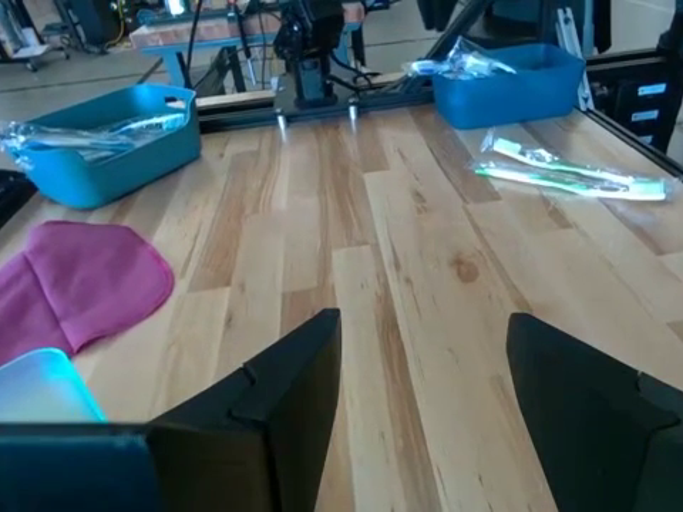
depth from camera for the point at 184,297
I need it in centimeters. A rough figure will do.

~40 centimeters

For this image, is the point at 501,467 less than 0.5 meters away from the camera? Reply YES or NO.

YES

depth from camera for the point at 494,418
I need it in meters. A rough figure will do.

~0.26 meters

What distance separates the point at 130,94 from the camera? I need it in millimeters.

~667 millimeters

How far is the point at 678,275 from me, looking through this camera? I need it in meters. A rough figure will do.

~0.33 meters

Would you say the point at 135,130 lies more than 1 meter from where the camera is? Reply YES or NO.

NO

